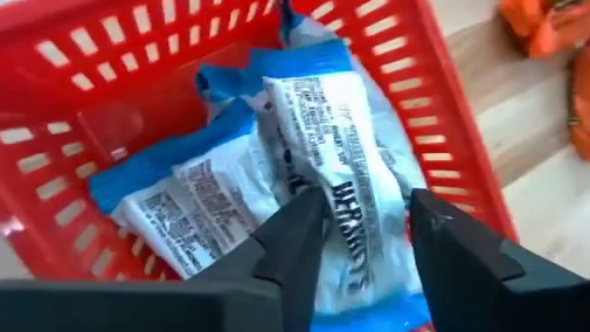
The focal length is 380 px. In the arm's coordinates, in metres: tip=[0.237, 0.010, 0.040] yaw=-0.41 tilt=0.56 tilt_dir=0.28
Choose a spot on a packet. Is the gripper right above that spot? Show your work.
Packet: at (186, 193)
Spot straight below the gripper: (358, 204)
Error right in the image ≈ -0.048 m
Error up in the image ≈ 0.004 m
Image right, in the arm's axes = (cos(yaw), sin(yaw)) = (cos(-0.41), sin(-0.41)) = (0.917, -0.399)
Image up, in the arm's axes = (-sin(yaw), cos(yaw)) = (0.399, 0.917)
Move = error right × image right + error up × image up = -0.048 × (0.917, -0.399) + 0.004 × (0.399, 0.917) = (-0.042, 0.023) m
Target = tip + move = (0.237, 0.010) + (-0.042, 0.023) = (0.195, 0.033) m
Length of the move = √((-0.042)² + 0.023²) = 0.048 m
Lined up (within 0.02 m)? 0.048 ≥ 0.02, so no
